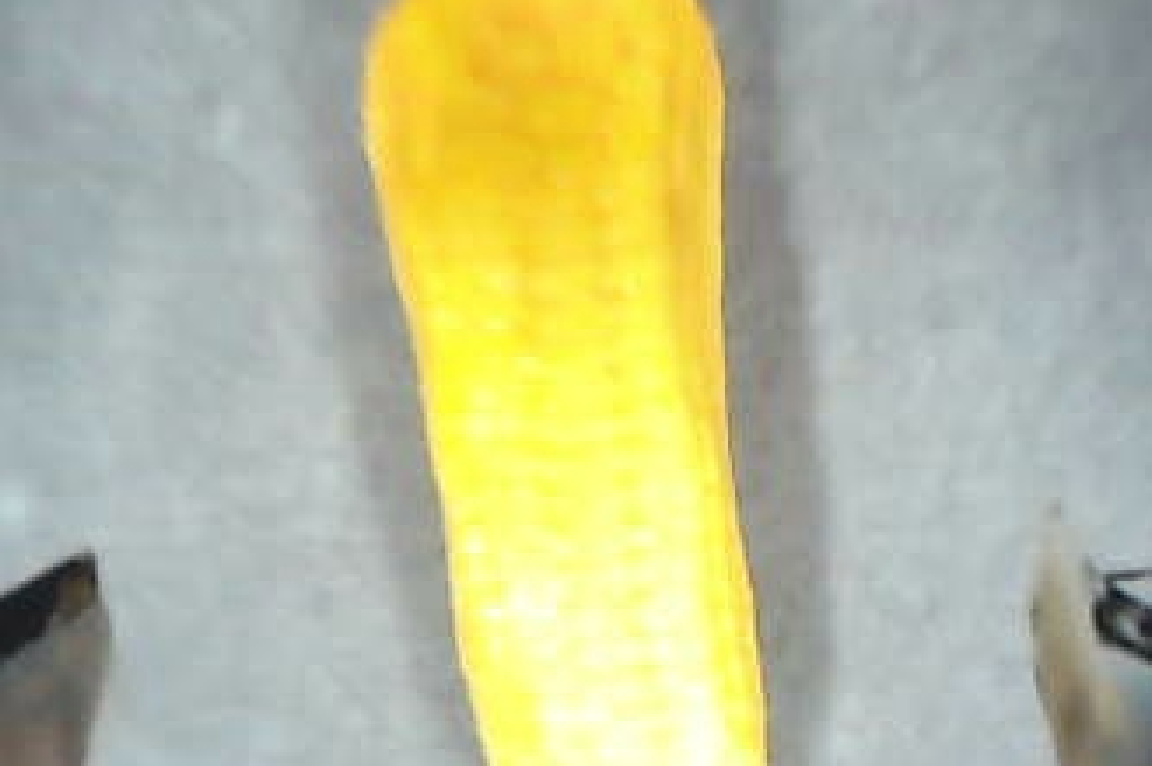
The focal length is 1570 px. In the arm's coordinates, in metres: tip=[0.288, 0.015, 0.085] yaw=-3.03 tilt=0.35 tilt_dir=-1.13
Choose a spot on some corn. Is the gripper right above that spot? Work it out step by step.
Corn: at (565, 550)
Going straight down, the gripper lands at: (623, 515)
Offset right in the picture ≈ -0.007 m
Offset up in the picture ≈ -0.004 m
Picture right, in the arm's axes = (cos(yaw), sin(yaw)) = (cos(-3.03), sin(-3.03)) = (-0.994, -0.111)
Picture up, in the arm's axes = (-sin(yaw), cos(yaw)) = (0.111, -0.994)
Move = offset right * picture right + offset up * picture up = -0.007 * (-0.994, -0.111) + (-0.004) * (0.111, -0.994) = (0.007, 0.005) m
New position = tip + move = (0.288, 0.015) + (0.007, 0.005) = (0.295, 0.020) m
Length of the move = sqrt(0.007^2 + 0.005^2) = 0.009 m
Lined up (within 0.02 m)? 0.009 < 0.02, so yes
